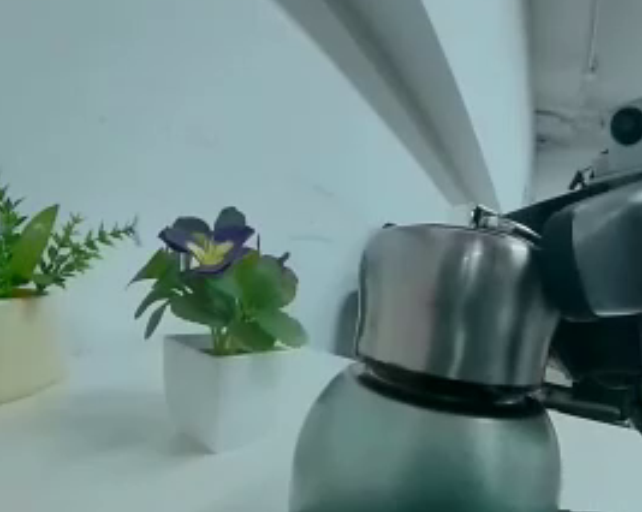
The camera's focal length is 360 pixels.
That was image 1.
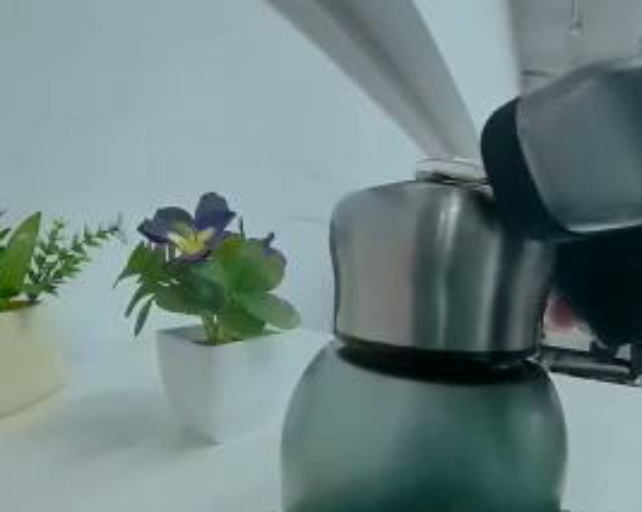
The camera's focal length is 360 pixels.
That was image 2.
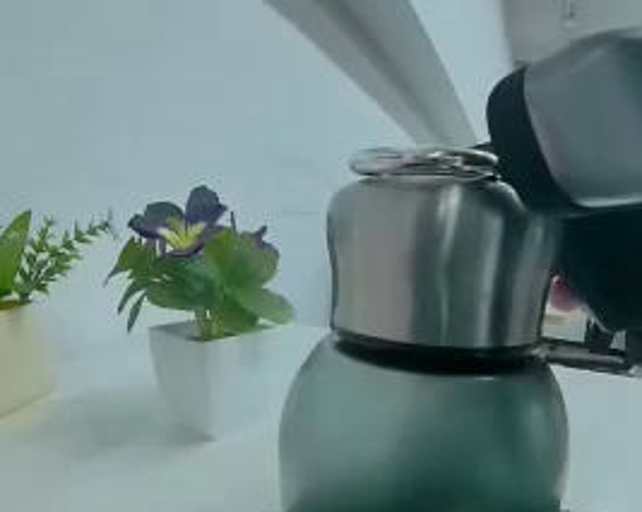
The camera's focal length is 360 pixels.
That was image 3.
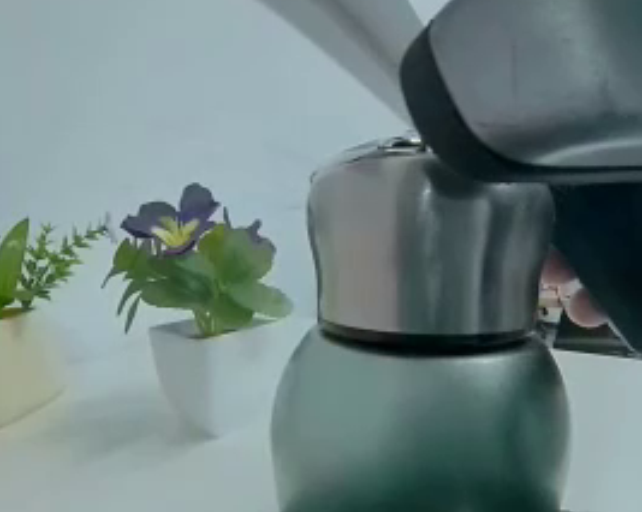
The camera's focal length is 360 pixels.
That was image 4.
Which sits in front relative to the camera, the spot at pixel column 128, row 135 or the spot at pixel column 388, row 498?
the spot at pixel column 388, row 498

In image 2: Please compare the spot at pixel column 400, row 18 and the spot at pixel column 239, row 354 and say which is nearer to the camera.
the spot at pixel column 239, row 354

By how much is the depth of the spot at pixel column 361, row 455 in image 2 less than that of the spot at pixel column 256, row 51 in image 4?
601 mm

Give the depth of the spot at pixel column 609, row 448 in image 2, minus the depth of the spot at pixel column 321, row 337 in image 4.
122 mm

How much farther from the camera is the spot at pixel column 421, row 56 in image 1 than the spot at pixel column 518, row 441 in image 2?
843 mm

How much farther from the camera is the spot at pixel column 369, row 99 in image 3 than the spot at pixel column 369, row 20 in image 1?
207 mm

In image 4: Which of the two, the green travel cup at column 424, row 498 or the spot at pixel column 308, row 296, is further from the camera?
the spot at pixel column 308, row 296

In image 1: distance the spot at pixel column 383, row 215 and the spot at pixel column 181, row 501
975 mm

